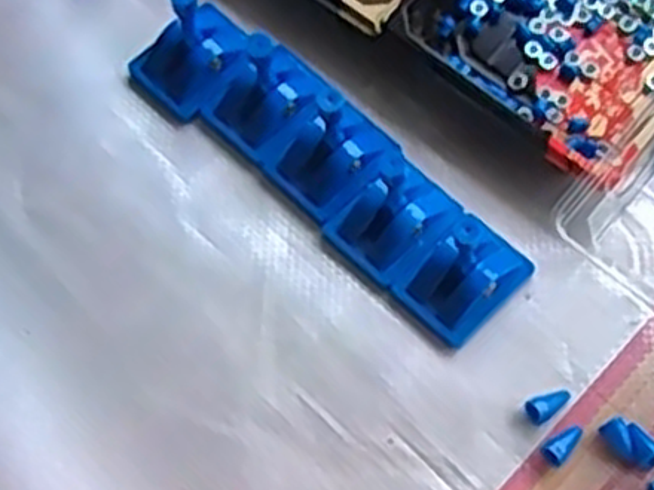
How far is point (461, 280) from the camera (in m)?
0.36
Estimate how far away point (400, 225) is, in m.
0.37
